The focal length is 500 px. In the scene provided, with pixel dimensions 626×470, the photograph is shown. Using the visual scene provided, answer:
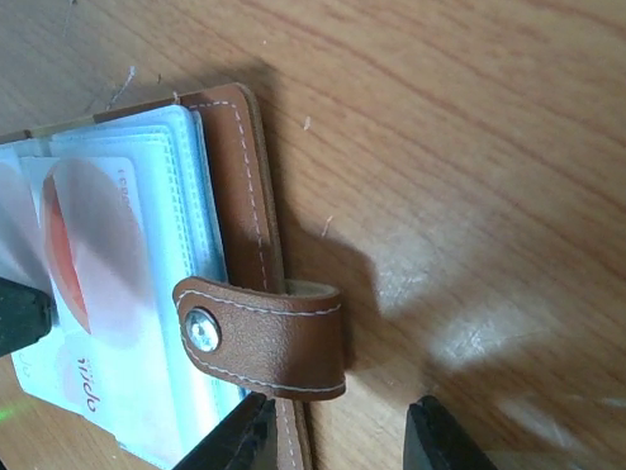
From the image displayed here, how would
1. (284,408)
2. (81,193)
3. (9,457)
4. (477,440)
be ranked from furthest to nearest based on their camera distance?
(9,457) → (81,193) → (284,408) → (477,440)

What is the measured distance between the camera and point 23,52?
162mm

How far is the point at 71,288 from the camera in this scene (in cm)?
15.0

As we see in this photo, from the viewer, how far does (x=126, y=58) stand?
12.9cm

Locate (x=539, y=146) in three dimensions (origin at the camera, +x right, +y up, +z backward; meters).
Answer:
(0.033, 0.013, -0.070)

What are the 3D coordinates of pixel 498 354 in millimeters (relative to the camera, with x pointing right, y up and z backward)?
(31, -20, -81)

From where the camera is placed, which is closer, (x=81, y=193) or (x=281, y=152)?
(x=281, y=152)

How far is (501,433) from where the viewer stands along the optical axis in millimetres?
85

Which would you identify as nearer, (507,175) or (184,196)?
(507,175)

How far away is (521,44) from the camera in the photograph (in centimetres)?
6.9

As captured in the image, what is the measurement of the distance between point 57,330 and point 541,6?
0.539 feet

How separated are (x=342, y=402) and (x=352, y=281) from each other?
0.095ft

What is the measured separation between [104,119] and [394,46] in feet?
0.253

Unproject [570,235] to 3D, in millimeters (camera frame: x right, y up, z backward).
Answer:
(38, 0, -70)

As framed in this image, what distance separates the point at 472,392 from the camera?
0.086 metres

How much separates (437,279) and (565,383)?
0.026 meters

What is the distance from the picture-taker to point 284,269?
0.110m

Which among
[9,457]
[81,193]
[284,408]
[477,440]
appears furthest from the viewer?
[9,457]

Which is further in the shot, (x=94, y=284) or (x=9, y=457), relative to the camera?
(x=9, y=457)

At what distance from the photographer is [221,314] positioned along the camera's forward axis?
10.0 cm

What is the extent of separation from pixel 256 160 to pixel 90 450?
0.169 m

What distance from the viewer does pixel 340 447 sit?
112 mm

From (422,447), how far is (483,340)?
0.070ft
